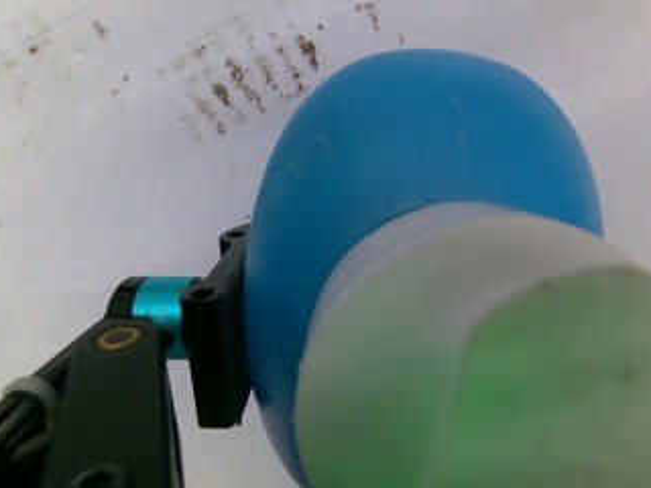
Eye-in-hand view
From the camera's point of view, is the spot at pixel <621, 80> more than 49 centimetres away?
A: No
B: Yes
A

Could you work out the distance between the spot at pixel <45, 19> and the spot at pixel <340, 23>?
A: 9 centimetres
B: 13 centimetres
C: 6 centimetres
B

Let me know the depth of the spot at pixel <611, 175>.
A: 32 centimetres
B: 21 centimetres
B

